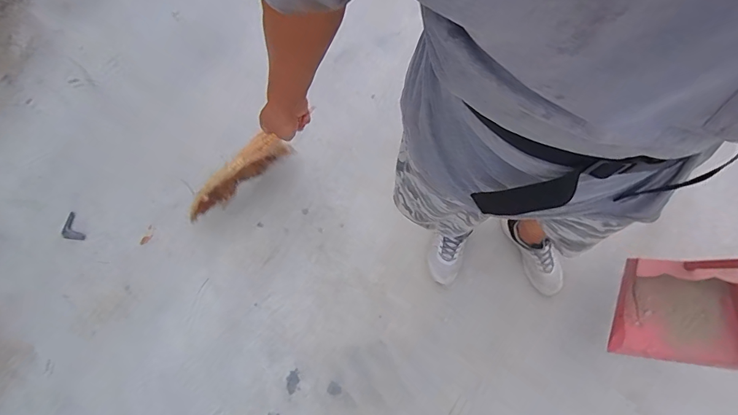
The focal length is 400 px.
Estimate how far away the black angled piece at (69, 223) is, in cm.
144.0
